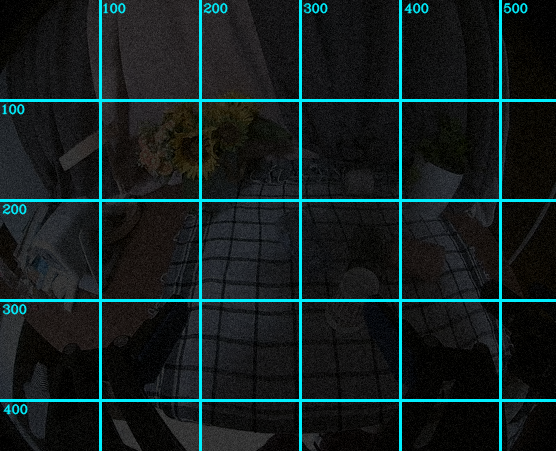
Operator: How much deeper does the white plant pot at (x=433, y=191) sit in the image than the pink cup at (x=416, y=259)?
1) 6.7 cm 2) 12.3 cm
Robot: 1
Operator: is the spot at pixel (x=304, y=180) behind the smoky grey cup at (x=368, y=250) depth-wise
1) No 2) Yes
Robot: 2
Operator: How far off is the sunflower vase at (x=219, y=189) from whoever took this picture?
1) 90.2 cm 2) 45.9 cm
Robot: 2
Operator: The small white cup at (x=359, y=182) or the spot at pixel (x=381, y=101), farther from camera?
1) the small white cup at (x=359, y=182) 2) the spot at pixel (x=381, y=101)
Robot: 1
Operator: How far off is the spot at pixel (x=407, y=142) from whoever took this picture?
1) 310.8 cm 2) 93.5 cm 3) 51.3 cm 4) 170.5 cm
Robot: 3
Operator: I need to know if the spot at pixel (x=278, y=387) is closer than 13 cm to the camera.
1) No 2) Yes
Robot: 1
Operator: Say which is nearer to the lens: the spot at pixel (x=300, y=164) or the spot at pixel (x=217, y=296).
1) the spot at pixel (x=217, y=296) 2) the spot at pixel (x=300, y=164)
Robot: 1
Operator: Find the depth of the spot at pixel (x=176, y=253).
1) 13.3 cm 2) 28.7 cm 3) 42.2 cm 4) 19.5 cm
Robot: 3
